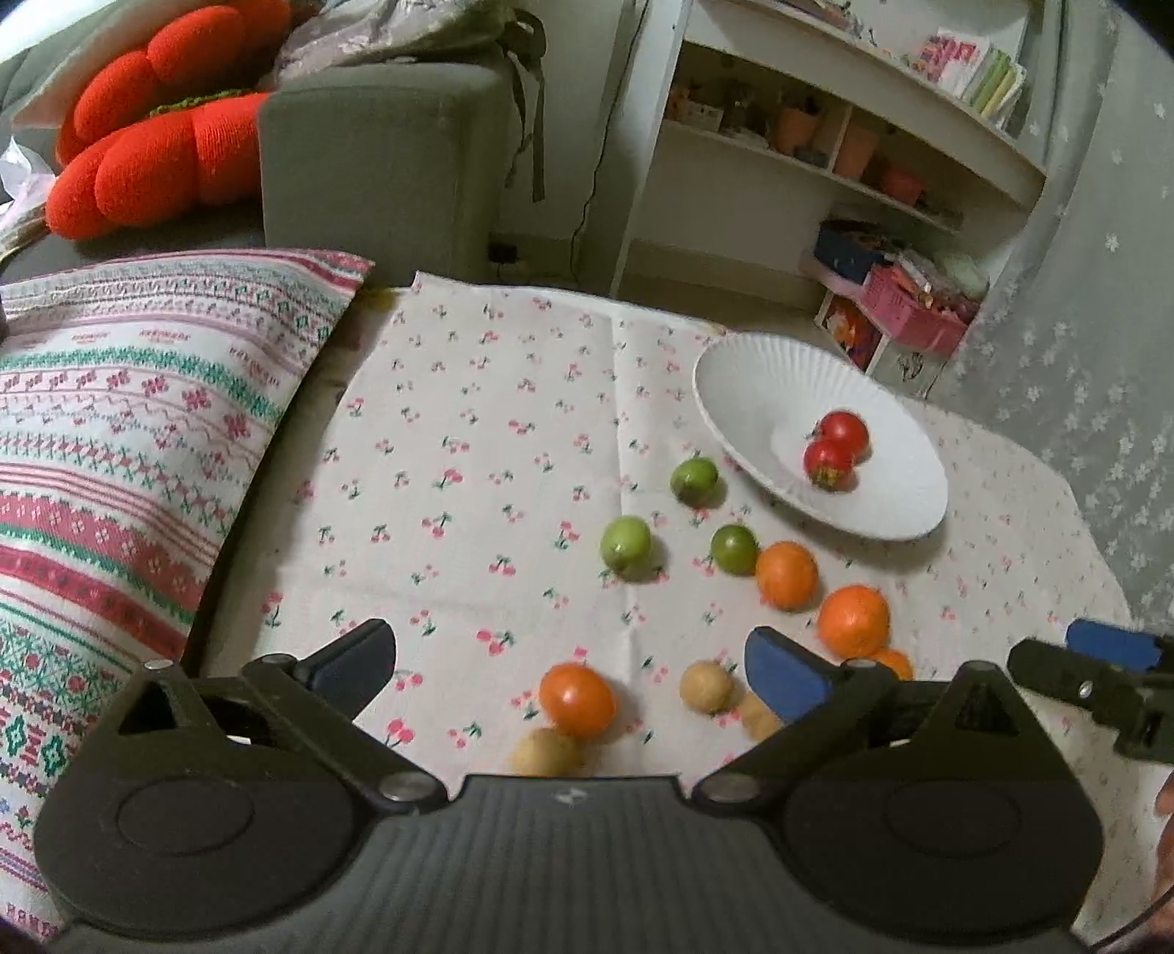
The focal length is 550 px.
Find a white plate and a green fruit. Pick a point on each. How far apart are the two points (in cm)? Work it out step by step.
White plate: at (764, 389), depth ≈ 40.2 cm
Green fruit: at (731, 548), depth ≈ 29.4 cm
Difference across the image ≈ 12.9 cm
Depth difference = 40.2 − 29.4 = 10.8 cm
Straight-line distance = √(difference across the image² + depth difference²) = √(12.9² + 10.8²) = 16.8 cm
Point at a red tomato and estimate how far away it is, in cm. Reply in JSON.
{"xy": [825, 459], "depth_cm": 34.1}
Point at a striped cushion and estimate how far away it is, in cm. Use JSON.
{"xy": [148, 379], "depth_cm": 22.7}
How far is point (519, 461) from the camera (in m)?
0.332
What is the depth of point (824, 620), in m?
0.267
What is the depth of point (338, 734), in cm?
7.0
